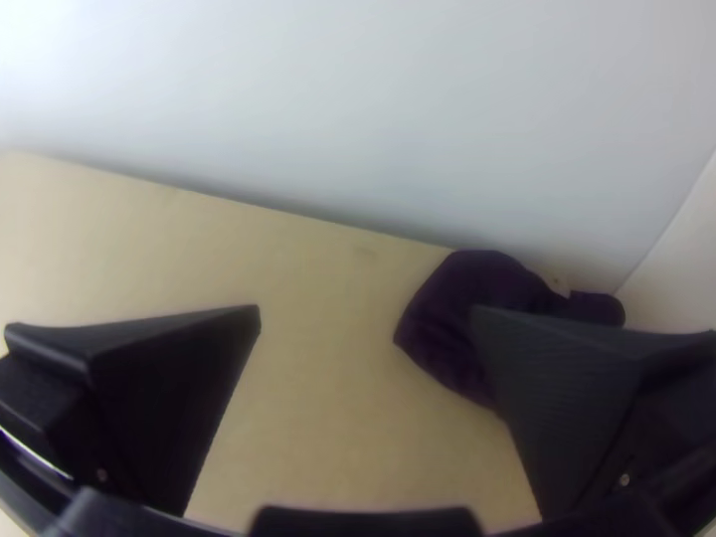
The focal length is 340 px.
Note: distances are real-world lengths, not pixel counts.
how far apart point 433,503 and point 205,175
Tell me briefly.
I get 0.606 m.
How far back from the lens is point 627,317? Tell me briefly.
About 0.618 m from the camera.
Tell me the distance between the camera and point 244,399. Tell me briefly.
It's about 0.289 m away.
Given point 194,297 and point 205,175, return the one closer to the camera. Tell me briefly.
Point 194,297, it seems.
please estimate depth for point 597,141
Tell me briefly.
Point 597,141 sits about 0.406 m away.
Give me the depth of point 517,245. Tell me briefly.
0.593 m, roughly.
what is distance of point 433,503 to the camera
Tell me briefly.
I'd estimate 0.248 m.
